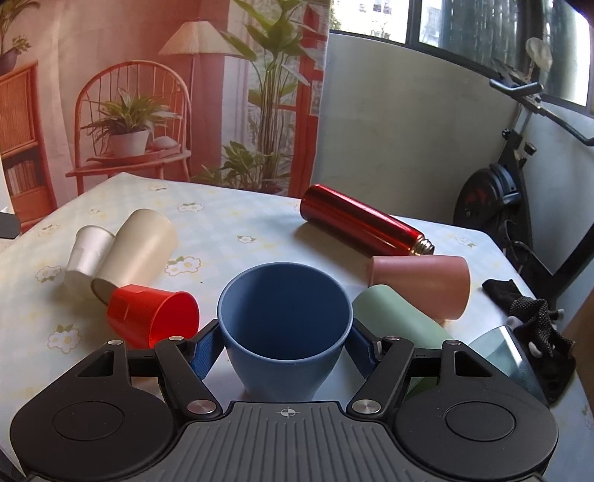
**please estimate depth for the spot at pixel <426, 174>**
1250 mm

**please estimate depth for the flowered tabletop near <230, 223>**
399 mm

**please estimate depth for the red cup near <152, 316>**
170 mm

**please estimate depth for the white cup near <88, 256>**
224 mm

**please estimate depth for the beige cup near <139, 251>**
239 mm

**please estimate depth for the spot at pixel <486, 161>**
1140 mm

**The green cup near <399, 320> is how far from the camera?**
192 mm

